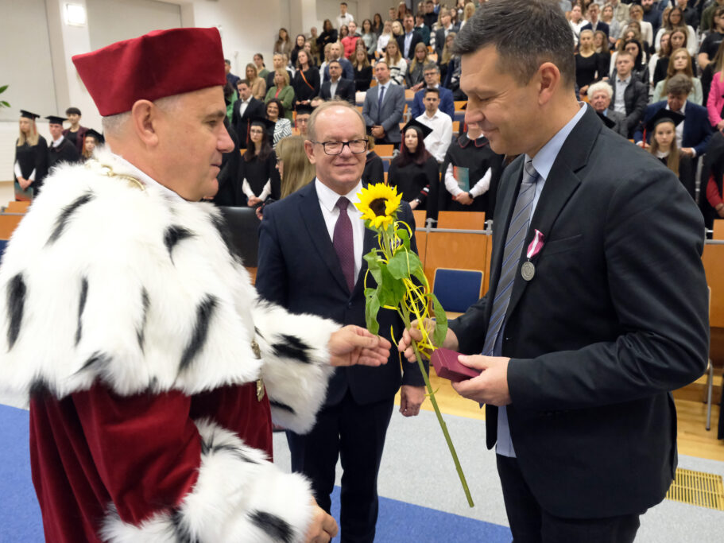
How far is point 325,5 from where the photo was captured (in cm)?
1863

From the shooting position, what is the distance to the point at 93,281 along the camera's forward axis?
867 millimetres

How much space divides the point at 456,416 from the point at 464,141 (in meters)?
3.37

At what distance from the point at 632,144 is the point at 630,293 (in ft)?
1.18

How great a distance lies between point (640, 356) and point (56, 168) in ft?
4.02

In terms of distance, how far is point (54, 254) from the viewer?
2.94 feet

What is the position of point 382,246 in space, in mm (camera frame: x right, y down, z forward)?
(54, -66, 1379)

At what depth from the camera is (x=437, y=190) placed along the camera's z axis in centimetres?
603

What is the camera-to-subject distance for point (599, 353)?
3.47 ft

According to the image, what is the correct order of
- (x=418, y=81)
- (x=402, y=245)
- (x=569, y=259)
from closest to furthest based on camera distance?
(x=569, y=259), (x=402, y=245), (x=418, y=81)

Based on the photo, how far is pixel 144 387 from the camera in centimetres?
85

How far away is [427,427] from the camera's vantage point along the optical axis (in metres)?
3.44

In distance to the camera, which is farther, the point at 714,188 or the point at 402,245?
the point at 714,188

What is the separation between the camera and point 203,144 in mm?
1081

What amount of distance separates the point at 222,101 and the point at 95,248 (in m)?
0.44

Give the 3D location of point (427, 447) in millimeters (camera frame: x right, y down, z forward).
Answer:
(395, 1050, 3187)

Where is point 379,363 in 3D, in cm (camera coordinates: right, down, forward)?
(5, 27, 155)

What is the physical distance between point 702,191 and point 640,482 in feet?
16.5

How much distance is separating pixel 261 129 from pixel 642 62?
5.72m

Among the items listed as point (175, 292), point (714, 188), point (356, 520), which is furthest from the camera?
point (714, 188)

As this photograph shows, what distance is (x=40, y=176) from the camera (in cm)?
885

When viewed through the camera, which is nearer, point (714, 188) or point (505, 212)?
point (505, 212)

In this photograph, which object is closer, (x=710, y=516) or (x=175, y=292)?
(x=175, y=292)
